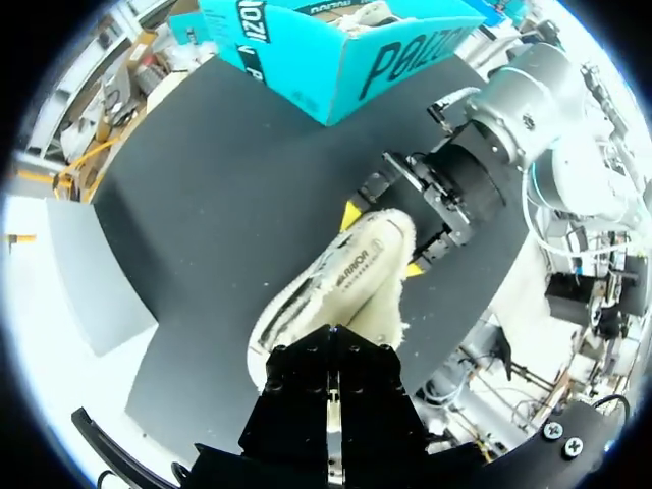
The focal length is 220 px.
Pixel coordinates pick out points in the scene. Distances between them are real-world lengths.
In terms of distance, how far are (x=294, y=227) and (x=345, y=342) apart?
184 mm

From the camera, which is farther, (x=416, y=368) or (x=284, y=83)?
(x=416, y=368)

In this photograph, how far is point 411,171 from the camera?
18.8 centimetres

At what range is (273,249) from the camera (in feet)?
0.827

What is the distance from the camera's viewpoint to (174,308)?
23.1 centimetres

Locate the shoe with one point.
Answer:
(346, 290)

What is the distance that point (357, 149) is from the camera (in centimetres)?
26.4

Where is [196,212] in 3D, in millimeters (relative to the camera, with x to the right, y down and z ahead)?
(-175, -49, 235)

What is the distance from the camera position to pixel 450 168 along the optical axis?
0.165m

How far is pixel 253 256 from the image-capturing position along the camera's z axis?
0.248 m

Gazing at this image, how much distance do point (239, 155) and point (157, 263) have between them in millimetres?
187

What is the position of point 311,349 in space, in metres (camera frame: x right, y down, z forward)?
(-0.009, 0.042, 0.085)

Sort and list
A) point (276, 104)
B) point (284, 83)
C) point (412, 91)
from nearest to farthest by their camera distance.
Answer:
point (284, 83) < point (276, 104) < point (412, 91)

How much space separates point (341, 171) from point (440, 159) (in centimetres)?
12.9

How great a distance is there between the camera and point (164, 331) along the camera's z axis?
8.90 inches

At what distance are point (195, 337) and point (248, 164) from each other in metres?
0.243

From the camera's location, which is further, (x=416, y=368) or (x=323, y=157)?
(x=416, y=368)

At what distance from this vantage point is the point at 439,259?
0.287m
